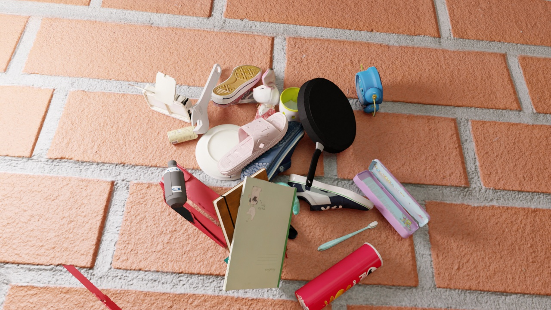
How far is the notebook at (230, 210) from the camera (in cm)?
92.2
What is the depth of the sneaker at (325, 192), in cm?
105.6
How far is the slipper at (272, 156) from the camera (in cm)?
109.4
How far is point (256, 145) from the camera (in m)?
1.026
